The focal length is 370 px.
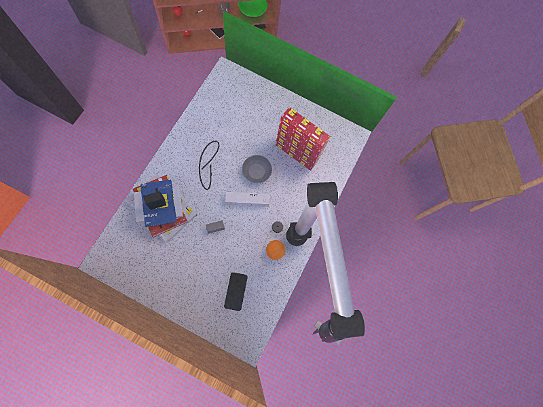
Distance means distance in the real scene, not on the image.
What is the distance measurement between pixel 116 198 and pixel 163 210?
949 mm

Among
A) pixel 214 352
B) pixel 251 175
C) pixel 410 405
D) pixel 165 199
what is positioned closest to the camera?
pixel 214 352

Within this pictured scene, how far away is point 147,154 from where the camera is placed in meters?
2.36

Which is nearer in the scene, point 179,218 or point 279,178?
point 179,218

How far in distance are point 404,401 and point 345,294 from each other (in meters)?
1.50

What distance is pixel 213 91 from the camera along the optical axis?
5.673ft

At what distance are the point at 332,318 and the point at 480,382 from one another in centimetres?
169.5

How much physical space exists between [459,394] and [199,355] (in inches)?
69.99

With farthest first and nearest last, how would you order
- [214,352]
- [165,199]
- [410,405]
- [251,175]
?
[410,405], [251,175], [165,199], [214,352]

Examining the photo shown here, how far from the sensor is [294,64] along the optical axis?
1.66 meters

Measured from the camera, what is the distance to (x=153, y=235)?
149.0 centimetres

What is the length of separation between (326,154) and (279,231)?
41.7 centimetres

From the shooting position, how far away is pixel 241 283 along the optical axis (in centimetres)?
149.9

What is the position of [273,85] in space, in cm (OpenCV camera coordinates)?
(0.8, -55.3, 176.0)

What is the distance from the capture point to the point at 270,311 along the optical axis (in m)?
1.49

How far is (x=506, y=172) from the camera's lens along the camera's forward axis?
2.00 metres

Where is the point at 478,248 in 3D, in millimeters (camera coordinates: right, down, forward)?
(1306, 284, 2358)

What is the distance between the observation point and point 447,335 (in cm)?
220.0

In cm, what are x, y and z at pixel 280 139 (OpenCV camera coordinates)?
(3.9, -27.3, 159.5)

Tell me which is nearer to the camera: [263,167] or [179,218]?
[179,218]

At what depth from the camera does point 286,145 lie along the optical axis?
63.35 inches

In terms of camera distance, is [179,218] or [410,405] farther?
[410,405]

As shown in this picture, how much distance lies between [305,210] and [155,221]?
625 millimetres
